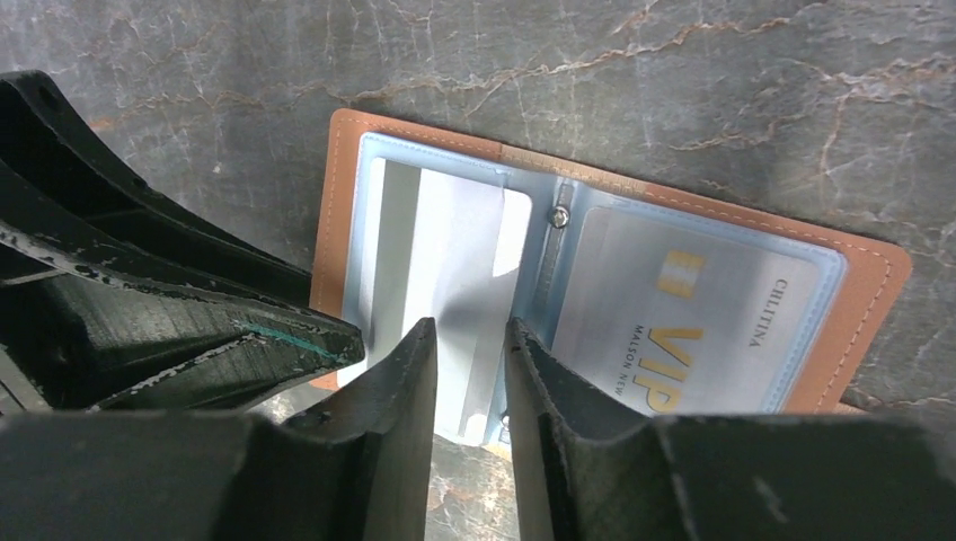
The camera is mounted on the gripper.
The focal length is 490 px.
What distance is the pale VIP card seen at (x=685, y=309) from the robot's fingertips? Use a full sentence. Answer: Distance from the claw tips to the pale VIP card seen at (x=685, y=309) is estimated at 6.1 cm.
